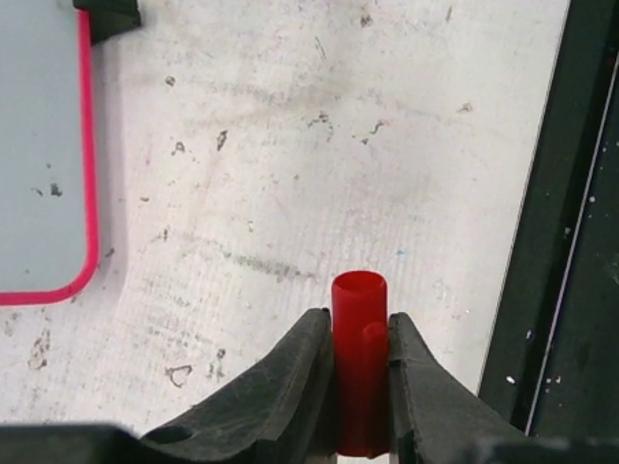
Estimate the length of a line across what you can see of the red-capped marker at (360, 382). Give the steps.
Actual size ≈ 3.7 cm
Opposite edges: (359, 271), (362, 456)
Size in the image = √((362 - 359)² + (456 - 271)²) = 185 px
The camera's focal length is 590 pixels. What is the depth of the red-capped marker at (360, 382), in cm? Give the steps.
Depth = focal length · actual size / size in the image = 590 · 3.7 / 185 = 11.8 cm
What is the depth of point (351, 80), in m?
0.300
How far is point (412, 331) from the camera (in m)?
0.125
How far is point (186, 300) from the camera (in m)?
0.302
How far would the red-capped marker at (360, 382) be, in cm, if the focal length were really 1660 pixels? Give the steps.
Depth = focal length · actual size / size in the image = 1660 · 3.7 / 185 = 33.2 cm
